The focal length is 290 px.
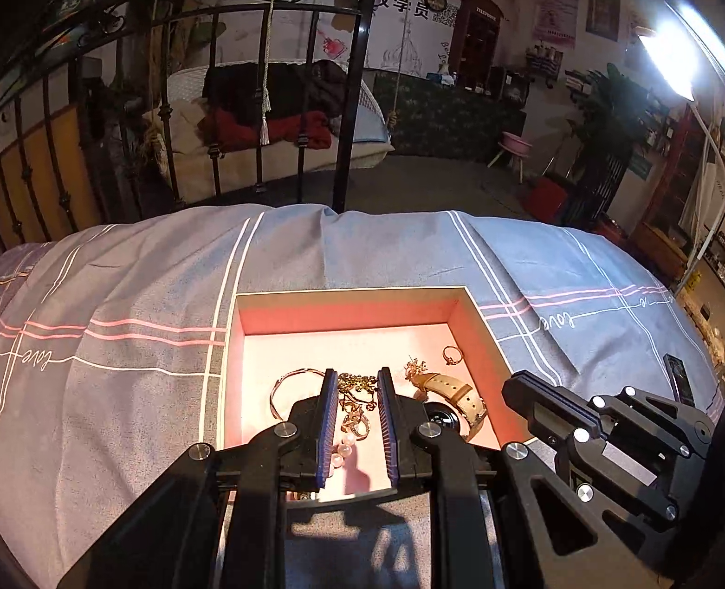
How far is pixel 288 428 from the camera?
0.078 m

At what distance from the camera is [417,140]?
217.9 cm

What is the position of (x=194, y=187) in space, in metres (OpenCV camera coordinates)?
(-0.679, -0.441, 0.952)

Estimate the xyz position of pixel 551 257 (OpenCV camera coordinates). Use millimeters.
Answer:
(318, -64, 402)

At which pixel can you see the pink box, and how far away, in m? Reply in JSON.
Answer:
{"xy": [351, 311], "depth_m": 0.238}

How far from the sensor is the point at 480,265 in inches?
14.01

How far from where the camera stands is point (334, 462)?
0.551 feet

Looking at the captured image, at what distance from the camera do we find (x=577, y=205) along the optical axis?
1547 millimetres

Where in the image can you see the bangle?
[286,390]

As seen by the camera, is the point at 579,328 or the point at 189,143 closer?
the point at 579,328

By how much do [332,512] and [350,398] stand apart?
0.088 metres

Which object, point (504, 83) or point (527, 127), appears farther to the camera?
point (527, 127)

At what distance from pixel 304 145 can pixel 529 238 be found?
1.864 ft

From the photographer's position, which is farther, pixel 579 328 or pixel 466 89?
pixel 466 89

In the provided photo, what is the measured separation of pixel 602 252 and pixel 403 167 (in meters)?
1.825

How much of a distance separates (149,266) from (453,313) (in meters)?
0.331

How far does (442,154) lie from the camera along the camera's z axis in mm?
2361

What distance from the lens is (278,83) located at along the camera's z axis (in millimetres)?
1075

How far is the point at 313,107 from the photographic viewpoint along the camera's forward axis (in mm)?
1160
